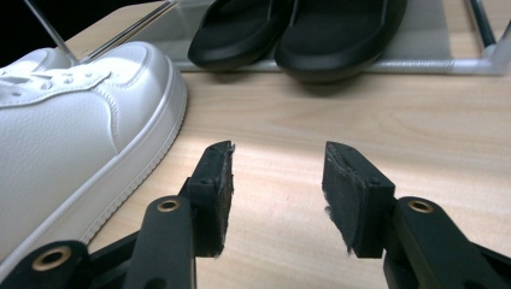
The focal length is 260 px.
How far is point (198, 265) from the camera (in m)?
0.145
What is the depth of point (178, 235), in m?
0.059
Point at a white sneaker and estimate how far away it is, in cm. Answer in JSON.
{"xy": [90, 116], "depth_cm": 16.7}
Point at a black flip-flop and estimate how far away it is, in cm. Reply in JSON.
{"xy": [339, 33], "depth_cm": 21.0}
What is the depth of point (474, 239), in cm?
12.4
